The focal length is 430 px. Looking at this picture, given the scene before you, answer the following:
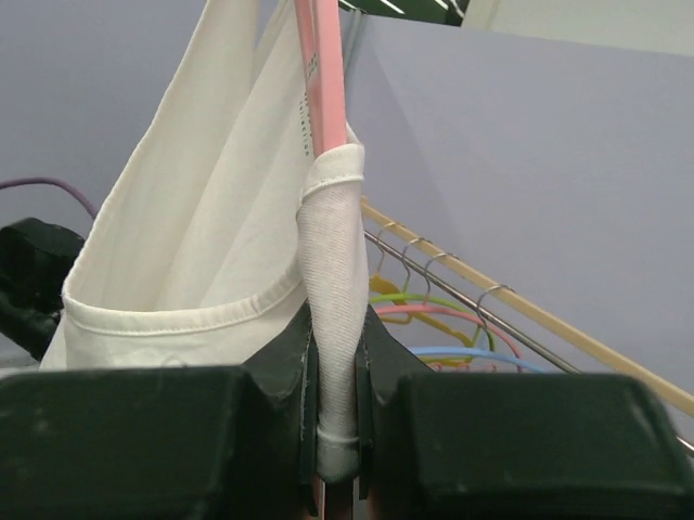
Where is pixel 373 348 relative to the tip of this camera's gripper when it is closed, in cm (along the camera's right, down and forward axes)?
(0.9, 0.2, -5.2)

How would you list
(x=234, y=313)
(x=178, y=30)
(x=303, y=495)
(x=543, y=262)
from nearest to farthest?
1. (x=303, y=495)
2. (x=234, y=313)
3. (x=543, y=262)
4. (x=178, y=30)

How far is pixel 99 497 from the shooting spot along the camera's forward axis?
0.094 ft

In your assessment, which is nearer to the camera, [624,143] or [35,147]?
[624,143]

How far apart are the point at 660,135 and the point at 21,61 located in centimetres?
99.7

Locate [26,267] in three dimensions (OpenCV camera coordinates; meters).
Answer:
(-0.303, 0.007, 0.395)

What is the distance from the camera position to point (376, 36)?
941mm

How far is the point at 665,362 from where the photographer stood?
0.615 meters

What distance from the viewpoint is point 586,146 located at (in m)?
0.664

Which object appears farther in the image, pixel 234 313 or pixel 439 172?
pixel 439 172

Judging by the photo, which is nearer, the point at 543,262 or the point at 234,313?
the point at 234,313

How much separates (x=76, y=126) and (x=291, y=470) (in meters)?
0.902

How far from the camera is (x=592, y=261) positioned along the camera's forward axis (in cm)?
66.8

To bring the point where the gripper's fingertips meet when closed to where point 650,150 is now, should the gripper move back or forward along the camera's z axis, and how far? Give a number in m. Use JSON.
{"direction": "forward", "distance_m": 0.457}

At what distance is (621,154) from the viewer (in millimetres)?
631

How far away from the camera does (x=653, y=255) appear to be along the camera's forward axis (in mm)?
612

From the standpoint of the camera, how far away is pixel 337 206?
0.344 ft

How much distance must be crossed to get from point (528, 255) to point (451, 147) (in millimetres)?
255

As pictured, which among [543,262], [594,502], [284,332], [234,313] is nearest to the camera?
[594,502]

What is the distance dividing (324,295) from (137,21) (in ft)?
2.876

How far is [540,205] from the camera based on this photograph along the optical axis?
71.8 centimetres

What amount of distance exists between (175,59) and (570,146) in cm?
73.8

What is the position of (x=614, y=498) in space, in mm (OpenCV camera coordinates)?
(18, 16, 28)

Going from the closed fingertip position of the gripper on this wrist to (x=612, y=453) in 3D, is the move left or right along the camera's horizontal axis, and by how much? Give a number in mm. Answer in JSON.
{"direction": "right", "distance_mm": 22}

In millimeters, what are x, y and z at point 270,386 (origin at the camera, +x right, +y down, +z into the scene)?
(-14, 22, 73)

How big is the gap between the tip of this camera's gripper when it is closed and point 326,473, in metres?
0.064

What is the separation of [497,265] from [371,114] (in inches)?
17.65
